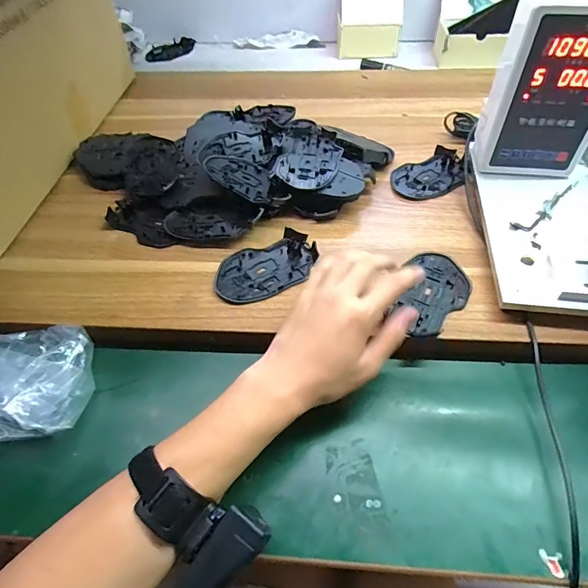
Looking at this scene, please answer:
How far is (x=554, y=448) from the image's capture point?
0.34 meters

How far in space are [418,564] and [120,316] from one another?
13.52 inches

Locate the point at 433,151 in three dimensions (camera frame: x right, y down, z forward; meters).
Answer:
(0.199, -0.202, 0.582)

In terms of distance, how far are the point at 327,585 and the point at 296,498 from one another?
18.0cm

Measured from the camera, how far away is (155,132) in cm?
69.1

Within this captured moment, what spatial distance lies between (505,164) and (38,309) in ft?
1.82

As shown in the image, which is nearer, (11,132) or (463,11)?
(11,132)

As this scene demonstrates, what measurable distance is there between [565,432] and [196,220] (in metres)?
0.42

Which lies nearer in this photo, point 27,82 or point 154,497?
point 154,497

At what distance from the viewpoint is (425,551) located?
0.31m

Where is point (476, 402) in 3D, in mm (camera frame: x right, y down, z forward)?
(167, 99, 373)

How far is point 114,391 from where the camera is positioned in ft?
1.32

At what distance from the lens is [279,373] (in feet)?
1.05

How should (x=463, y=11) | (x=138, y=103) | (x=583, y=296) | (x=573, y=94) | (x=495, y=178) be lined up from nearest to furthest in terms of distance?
1. (x=583, y=296)
2. (x=573, y=94)
3. (x=495, y=178)
4. (x=138, y=103)
5. (x=463, y=11)

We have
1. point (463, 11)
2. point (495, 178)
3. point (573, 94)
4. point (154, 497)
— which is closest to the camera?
point (154, 497)

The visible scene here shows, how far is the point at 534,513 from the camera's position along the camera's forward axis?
31.8cm

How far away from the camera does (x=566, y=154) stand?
472 mm

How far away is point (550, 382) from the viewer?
371mm

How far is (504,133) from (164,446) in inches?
18.77

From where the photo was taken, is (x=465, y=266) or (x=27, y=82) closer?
(x=465, y=266)

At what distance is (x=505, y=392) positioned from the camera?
37.6 centimetres

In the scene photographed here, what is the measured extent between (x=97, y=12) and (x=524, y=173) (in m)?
0.67

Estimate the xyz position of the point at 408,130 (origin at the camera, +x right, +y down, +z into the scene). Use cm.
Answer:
(17.7, -25.1, 62.9)
